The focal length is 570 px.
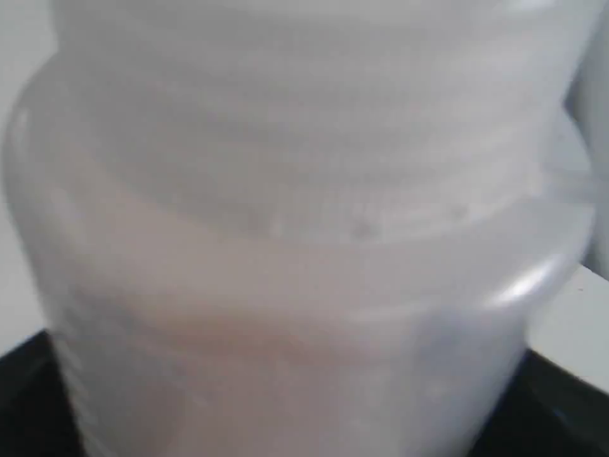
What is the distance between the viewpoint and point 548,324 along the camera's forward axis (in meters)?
0.360

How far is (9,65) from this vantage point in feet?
1.267

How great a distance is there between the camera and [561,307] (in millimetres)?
376

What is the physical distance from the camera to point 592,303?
1.273 ft

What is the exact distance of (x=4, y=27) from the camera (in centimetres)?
41.7

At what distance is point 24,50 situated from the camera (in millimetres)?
405
